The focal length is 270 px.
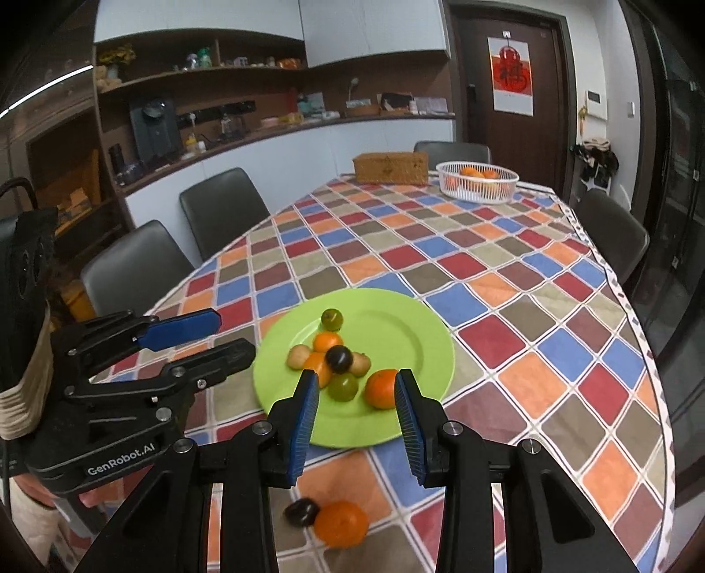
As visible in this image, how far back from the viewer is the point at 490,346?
294mm

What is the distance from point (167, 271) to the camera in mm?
744

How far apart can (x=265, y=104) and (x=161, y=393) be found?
2.25 m

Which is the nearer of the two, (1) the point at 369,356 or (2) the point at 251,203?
(1) the point at 369,356

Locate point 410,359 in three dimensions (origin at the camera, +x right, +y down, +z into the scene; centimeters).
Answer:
(5.9, 6.1, 29.1)

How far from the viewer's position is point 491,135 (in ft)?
5.55

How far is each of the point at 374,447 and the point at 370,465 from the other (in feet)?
0.06

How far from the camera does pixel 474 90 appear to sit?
59.05 inches

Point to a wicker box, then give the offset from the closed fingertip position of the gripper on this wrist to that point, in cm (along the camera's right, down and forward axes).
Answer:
(390,167), offset (11.3, -49.6, 70.3)

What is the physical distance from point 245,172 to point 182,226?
0.39 m

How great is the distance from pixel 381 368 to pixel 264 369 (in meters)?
0.13

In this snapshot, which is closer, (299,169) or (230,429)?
(230,429)

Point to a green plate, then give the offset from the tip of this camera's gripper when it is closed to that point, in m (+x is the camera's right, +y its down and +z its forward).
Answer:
(396,318), offset (0.049, -0.019, 0.205)

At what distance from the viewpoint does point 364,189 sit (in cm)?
85.2

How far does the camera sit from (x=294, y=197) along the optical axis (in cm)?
153.2

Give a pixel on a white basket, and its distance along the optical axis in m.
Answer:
[477,179], 0.610 m

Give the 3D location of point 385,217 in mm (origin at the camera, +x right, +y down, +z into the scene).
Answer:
(70, -207, 626)

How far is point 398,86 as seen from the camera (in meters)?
1.57

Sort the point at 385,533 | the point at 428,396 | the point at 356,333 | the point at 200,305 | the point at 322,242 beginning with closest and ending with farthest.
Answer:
the point at 385,533 → the point at 428,396 → the point at 356,333 → the point at 200,305 → the point at 322,242

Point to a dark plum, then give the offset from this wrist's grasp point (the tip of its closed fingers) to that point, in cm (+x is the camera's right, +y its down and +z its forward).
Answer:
(338,358), offset (-1.8, 1.5, 12.2)

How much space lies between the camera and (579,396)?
0.21m

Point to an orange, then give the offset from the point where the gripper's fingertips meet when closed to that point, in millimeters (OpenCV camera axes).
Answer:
(341, 523), offset (-12, 118, 16)
